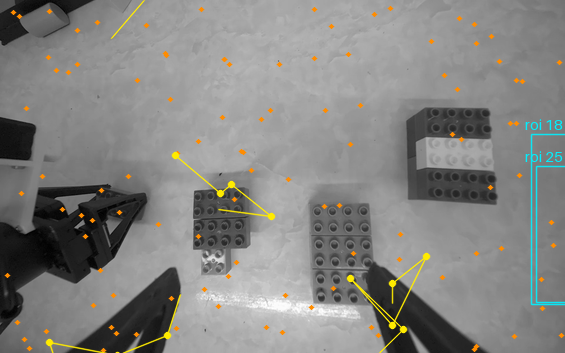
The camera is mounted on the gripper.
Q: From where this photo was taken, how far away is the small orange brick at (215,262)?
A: 0.244 m
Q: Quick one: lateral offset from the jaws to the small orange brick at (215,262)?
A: 0.077 m left
